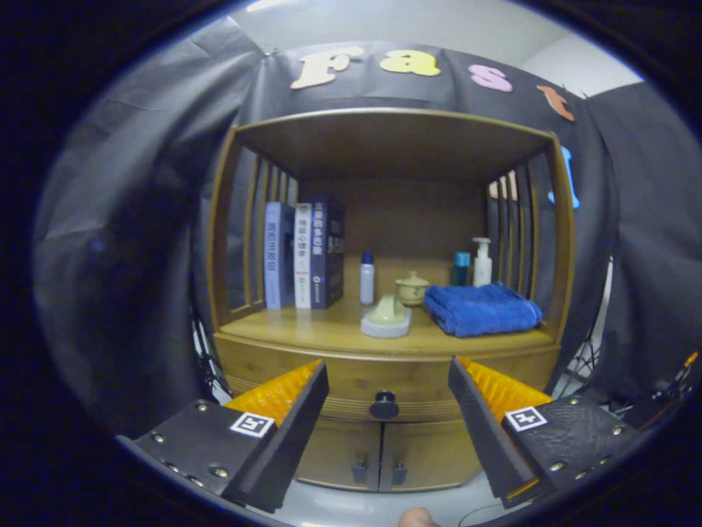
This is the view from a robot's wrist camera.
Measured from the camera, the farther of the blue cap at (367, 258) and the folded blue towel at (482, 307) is the blue cap.
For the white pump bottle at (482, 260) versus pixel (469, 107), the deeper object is pixel (469, 107).
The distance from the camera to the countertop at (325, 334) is 13.9 inches.
